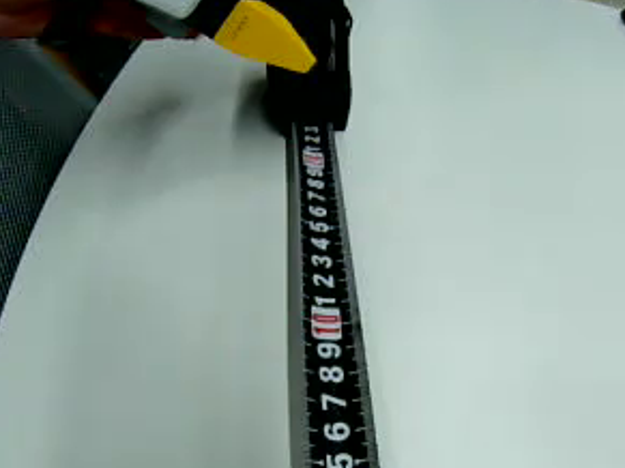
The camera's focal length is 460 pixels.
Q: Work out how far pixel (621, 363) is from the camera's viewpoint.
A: Estimated at 5.8 inches.
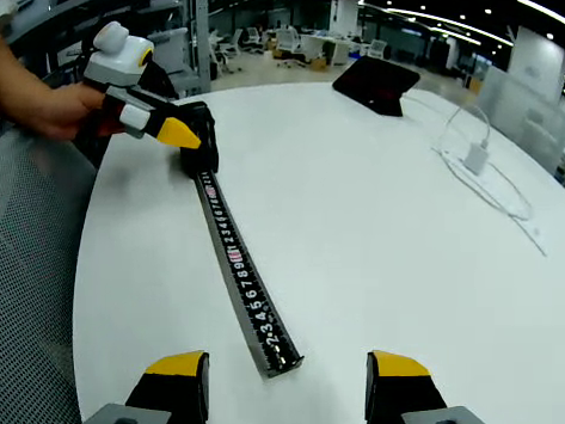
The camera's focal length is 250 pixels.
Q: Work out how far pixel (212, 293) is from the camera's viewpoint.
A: Estimated at 7.6 inches.
